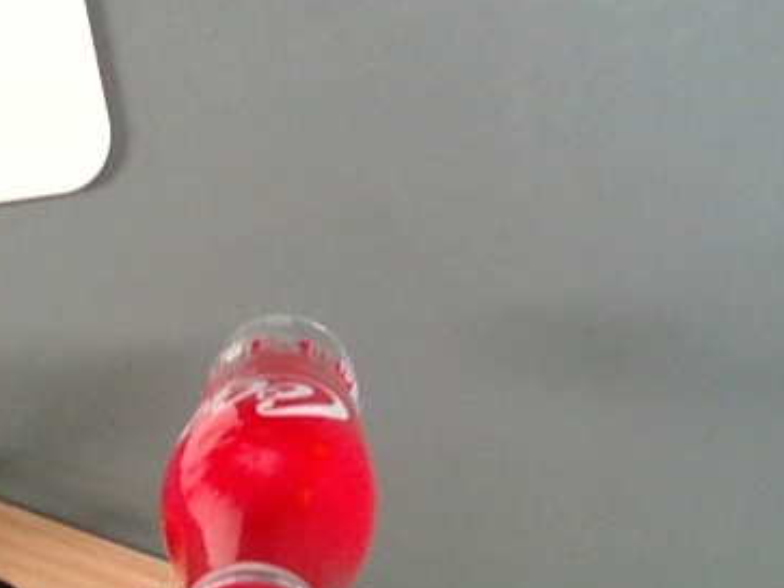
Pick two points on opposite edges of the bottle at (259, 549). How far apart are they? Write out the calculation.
Actual span: about 4.5 cm
Endpoints: (167, 549), (368, 549)
Span in pixels = 368 - 167 = 201 px
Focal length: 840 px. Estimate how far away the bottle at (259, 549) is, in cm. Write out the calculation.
Depth = focal length * actual span / span in pixels = 840 * 4.5 / 201 = 18.8 cm
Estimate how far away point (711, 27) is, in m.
0.47
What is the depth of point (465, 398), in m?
0.55
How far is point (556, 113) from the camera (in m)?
0.49
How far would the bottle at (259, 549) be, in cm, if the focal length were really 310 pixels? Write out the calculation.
Depth = focal length * actual span / span in pixels = 310 * 4.5 / 201 = 6.9 cm
